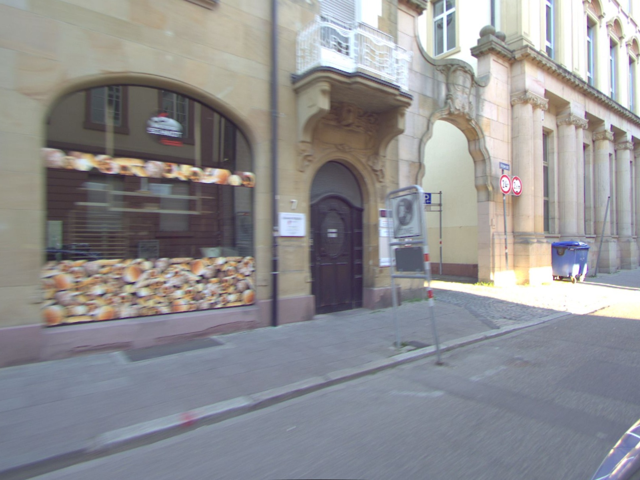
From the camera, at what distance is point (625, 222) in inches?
749

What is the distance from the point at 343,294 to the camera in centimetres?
822

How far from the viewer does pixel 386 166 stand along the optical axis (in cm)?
864

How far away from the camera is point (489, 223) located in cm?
1214

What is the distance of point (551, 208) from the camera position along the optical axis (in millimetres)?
15100

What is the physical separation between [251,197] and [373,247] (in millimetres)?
2888

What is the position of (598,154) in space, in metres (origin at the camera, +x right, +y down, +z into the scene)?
(12.18, -3.60, 17.32)

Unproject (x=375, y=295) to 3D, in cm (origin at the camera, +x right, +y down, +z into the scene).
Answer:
(116, 111, 832)

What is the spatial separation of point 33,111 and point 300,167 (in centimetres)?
394

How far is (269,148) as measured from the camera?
6.85 metres

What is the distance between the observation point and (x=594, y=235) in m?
17.0

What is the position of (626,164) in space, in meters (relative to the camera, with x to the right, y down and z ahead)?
(14.67, -3.48, 18.99)

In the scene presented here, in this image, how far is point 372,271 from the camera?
8.44 metres

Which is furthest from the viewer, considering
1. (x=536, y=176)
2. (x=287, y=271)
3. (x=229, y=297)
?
(x=536, y=176)

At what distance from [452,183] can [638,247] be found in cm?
1141

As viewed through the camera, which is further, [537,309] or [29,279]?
[537,309]

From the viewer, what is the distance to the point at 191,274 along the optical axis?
6.21 metres

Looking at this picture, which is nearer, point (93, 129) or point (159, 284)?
point (159, 284)

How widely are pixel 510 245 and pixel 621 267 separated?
10098mm

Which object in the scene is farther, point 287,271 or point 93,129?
point 93,129

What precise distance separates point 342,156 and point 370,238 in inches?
70.4

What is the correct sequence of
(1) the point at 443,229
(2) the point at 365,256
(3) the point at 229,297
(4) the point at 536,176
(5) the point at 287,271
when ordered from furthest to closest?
(1) the point at 443,229
(4) the point at 536,176
(2) the point at 365,256
(5) the point at 287,271
(3) the point at 229,297

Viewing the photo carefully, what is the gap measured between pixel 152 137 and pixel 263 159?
1.77m
